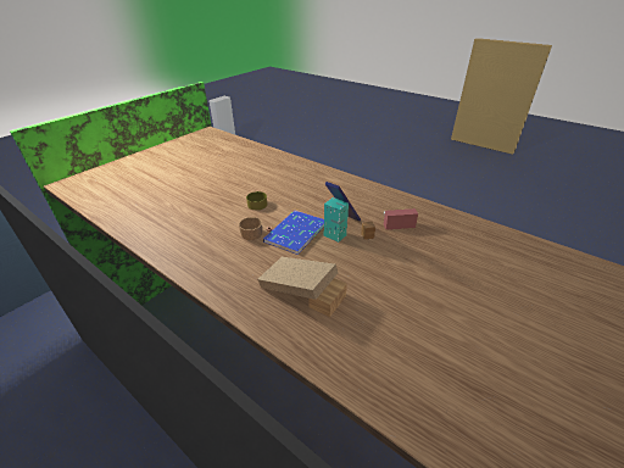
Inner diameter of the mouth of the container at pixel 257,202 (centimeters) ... 7.0
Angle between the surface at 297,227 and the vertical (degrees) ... 90
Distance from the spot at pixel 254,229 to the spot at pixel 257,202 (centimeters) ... 17.1
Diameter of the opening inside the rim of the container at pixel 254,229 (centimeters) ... 6.8
